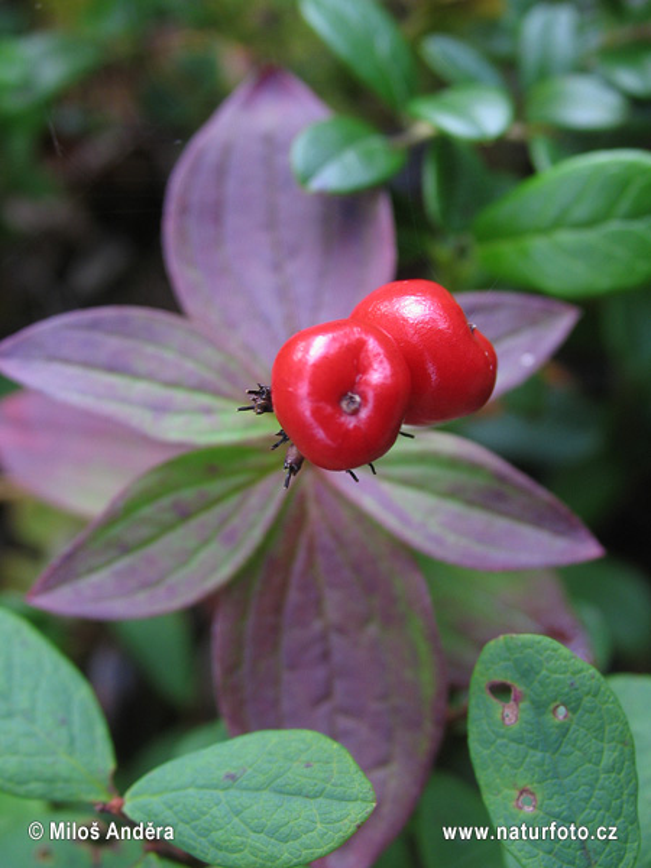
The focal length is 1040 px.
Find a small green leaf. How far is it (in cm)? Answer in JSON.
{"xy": [343, 156], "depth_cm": 9.3}
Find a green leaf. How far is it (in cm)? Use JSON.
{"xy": [167, 535], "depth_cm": 8.8}
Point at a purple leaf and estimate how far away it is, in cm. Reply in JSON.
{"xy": [268, 226], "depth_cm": 9.6}
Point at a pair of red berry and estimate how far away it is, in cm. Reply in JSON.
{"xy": [378, 376], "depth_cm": 6.4}
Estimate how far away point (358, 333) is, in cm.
6.5
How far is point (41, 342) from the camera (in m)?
0.088
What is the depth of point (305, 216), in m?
0.095
